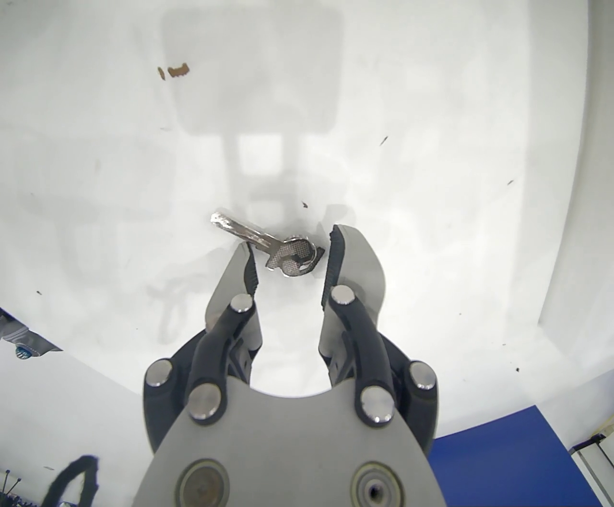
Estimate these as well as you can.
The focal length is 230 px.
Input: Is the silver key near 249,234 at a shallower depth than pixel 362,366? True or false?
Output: false
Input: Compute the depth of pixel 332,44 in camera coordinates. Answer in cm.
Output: Around 8.8 cm.
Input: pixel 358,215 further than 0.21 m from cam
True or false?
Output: false
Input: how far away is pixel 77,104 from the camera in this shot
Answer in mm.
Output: Looks like 92 mm.
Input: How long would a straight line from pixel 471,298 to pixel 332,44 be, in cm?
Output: Best guess: 20.2 cm.
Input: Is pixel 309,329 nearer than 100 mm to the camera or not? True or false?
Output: false
